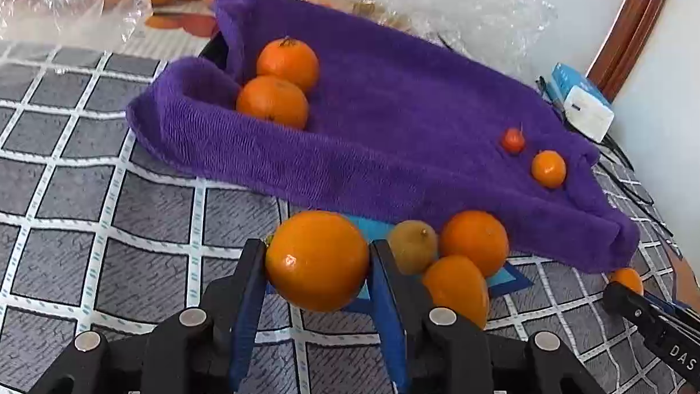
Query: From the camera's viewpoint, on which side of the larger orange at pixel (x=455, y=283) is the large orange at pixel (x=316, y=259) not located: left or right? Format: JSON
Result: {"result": "right"}
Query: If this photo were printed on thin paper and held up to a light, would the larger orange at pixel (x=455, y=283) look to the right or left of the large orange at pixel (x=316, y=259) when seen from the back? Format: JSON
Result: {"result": "left"}
